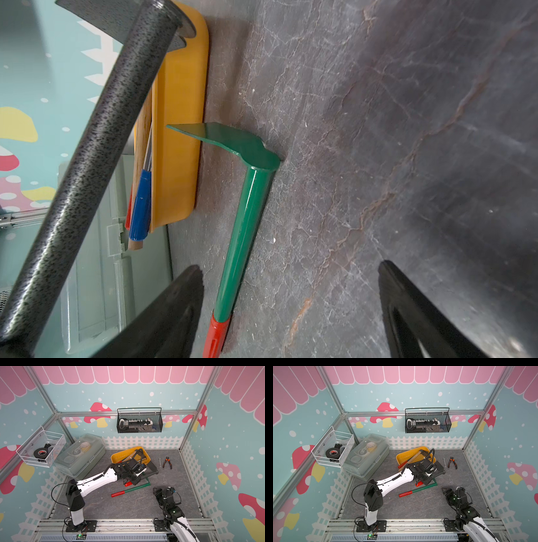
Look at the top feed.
(1) Do we move right or left to line up with the blue-handled screwdriver at pixel [140, 204]?
a: left
b: right
Solution: a
(2) how far forward along the gripper's pointing direction is the blue-handled screwdriver at pixel [140, 204] relative to the finger tips
a: 11.5 centimetres
b: 39.5 centimetres
c: 21.4 centimetres
Solution: c
